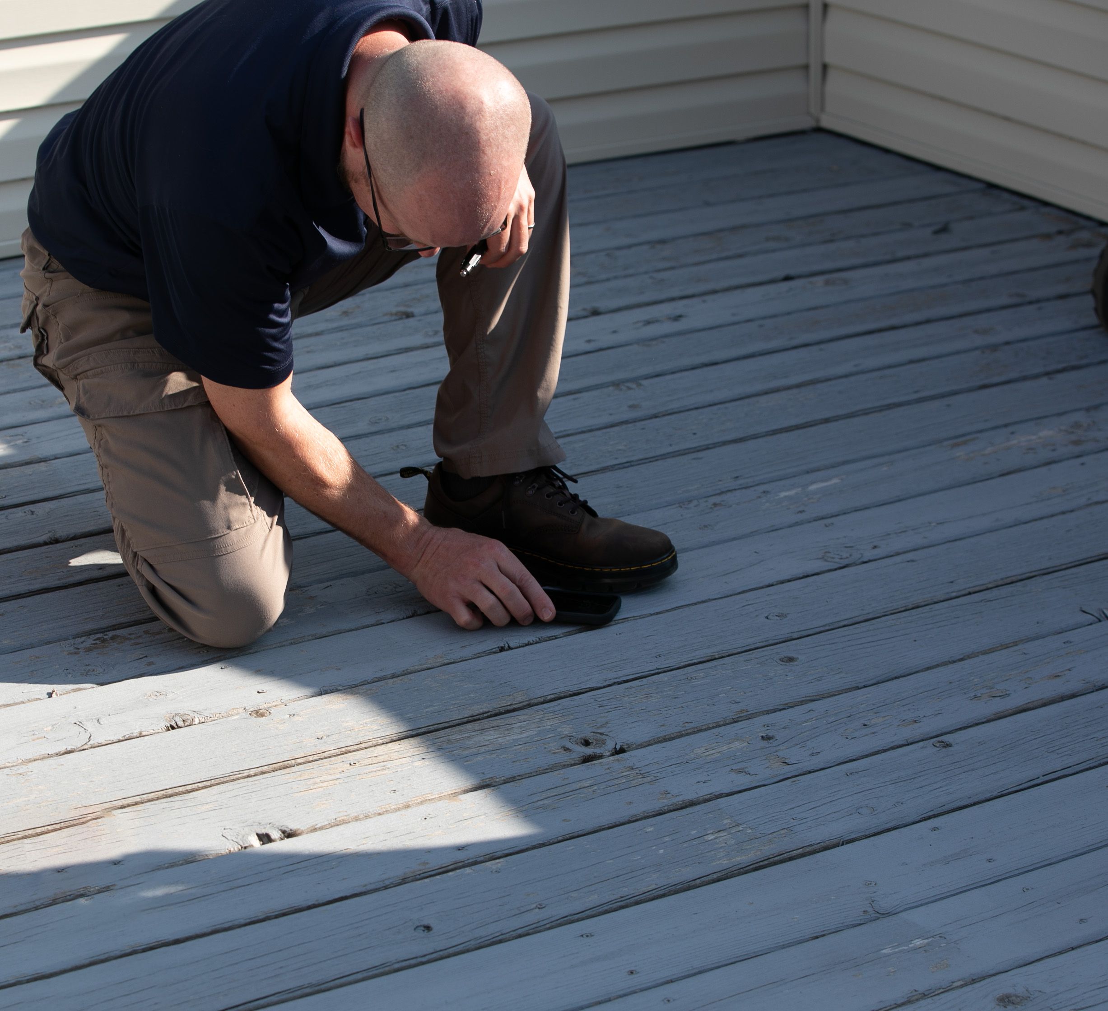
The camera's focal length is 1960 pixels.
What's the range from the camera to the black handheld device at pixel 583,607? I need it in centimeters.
About 216.7 cm

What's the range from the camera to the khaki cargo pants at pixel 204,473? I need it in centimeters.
About 208.0 cm

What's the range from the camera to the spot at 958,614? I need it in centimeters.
About 215.6 cm

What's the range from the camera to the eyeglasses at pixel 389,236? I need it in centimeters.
About 189.1 cm

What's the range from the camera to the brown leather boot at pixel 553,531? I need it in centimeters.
About 222.0 cm

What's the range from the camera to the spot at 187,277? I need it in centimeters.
About 187.1 cm

